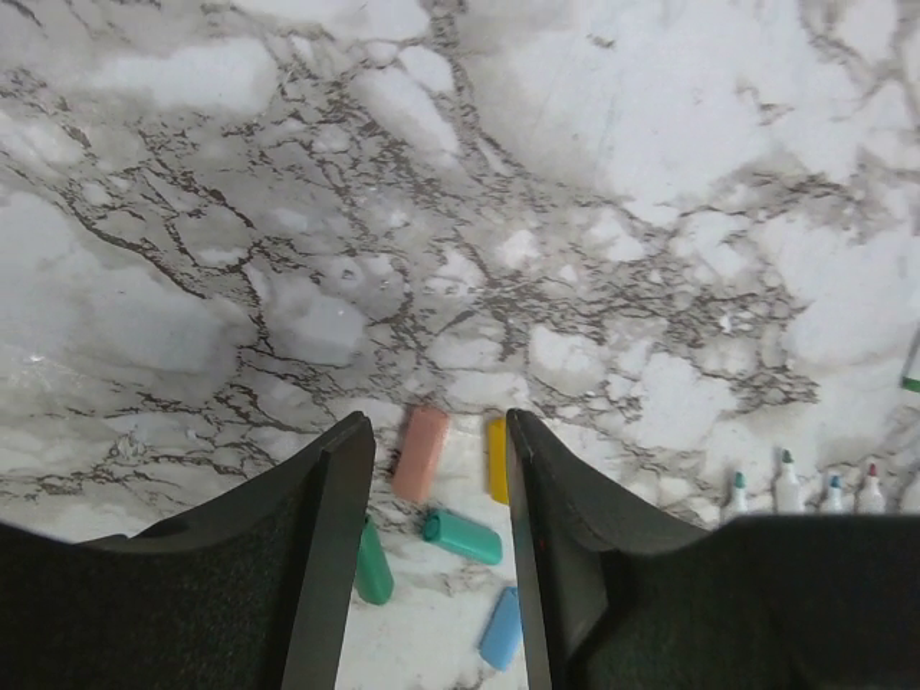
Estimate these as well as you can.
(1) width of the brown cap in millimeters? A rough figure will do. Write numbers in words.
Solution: Twelve millimetres.
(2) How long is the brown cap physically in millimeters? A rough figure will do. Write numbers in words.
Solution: Thirty-one millimetres.
